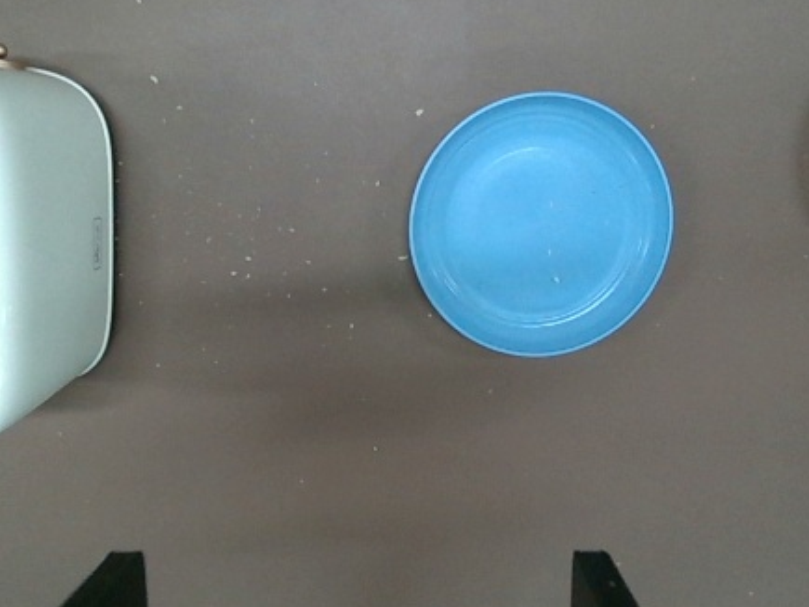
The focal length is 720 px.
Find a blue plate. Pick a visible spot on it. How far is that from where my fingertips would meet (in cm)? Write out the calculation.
Where the fingertips would meet: pixel (362, 565), depth: about 16.4 cm
Blue plate: pixel (540, 211), depth: about 55.4 cm
Forward = object depth - fingertip depth = 55.4 - 16.4 = 39.0 cm
Right of the fingertips: about 11.2 cm
Down from the fingertips: about -12.5 cm
Distance = sqrt(forward^2 + right^2 + down^2) = sqrt(39.0^2 + 11.2^2 + (-12.5)^2) = 42.5 cm
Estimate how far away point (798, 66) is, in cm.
54.1
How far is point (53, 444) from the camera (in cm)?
59.1
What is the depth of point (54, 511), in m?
0.605
